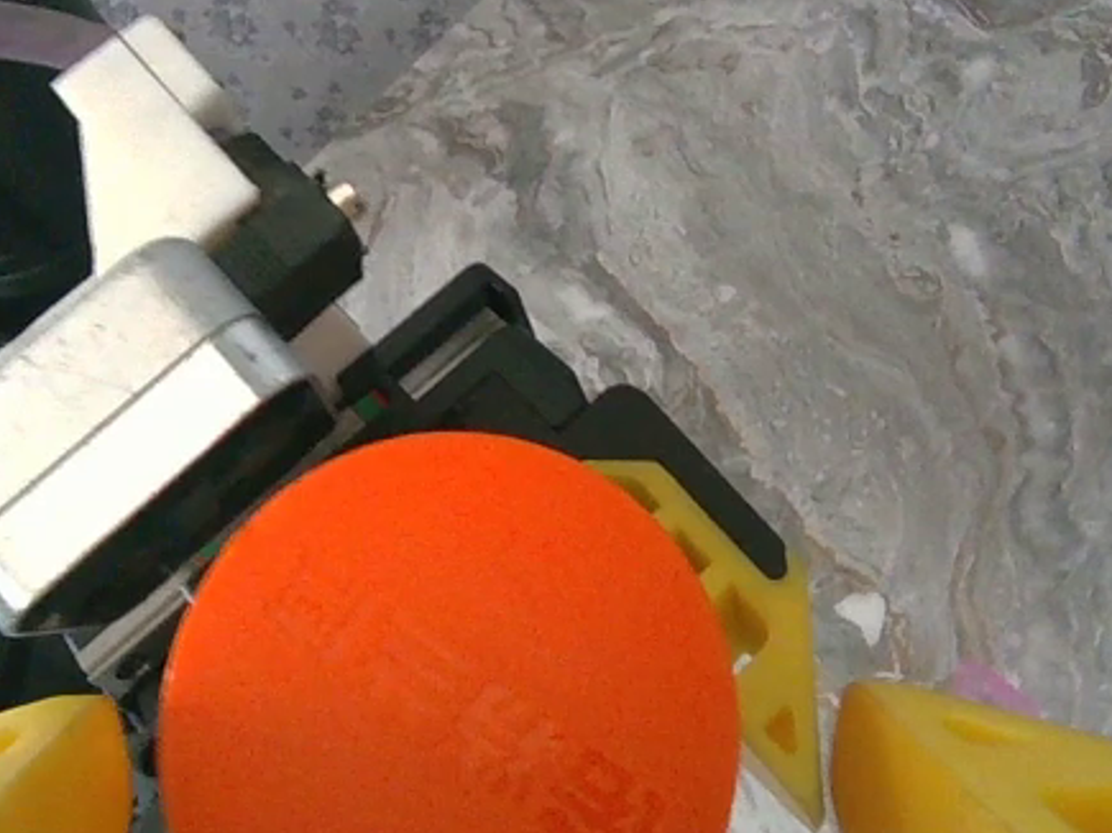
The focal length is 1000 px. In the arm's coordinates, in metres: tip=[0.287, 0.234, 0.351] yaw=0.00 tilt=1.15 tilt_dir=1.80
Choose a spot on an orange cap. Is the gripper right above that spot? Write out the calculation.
Orange cap: at (451, 709)
Going straight down, the gripper lands at: (480, 736)
Offset right in the image ≈ 0.004 m
Offset up in the image ≈ -0.002 m
Image right, in the arm's axes = (cos(yaw), sin(yaw)) = (cos(0.00), sin(0.00)) = (1.000, 0.000)
Image up, in the arm's axes = (-sin(yaw), cos(yaw)) = (0.000, 1.000)
Move = offset right × image right + offset up × image up = 0.004 × (1.000, 0.000) + (-0.002) × (0.000, 1.000) = (0.004, -0.002) m
Target = tip + move = (0.287, 0.234) + (0.004, -0.002) = (0.291, 0.232) m
Distance to move = √(0.004² + (-0.002)²) = 0.004 m
Lined up (within 0.02 m)? 0.004 < 0.02, so yes
